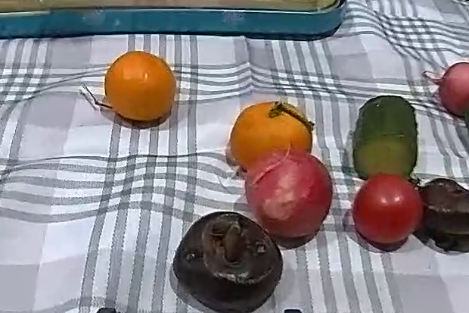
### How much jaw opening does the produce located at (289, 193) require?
0.040 meters

